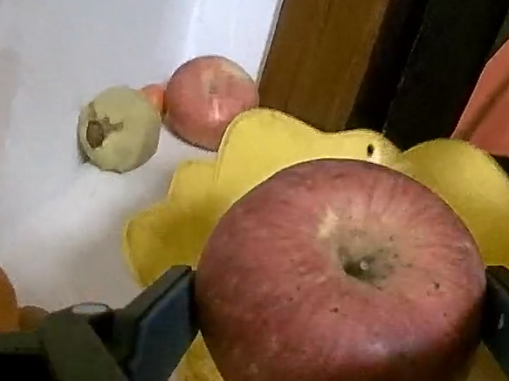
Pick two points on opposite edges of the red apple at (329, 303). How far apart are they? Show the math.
True span ≈ 5.9 cm
Opposite edges: (196, 303), (481, 303)
Apparent span = 481 - 196 = 285 px
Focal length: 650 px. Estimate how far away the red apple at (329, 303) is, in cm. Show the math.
Distance = focal length * true span / apparent span = 650 * 5.9 / 285 = 13.5 cm
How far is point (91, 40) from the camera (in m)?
0.36
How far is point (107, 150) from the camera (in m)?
0.38
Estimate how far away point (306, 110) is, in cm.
51.1
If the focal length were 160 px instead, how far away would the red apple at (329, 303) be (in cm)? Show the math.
Distance = focal length * true span / apparent span = 160 * 5.9 / 285 = 3.3 cm
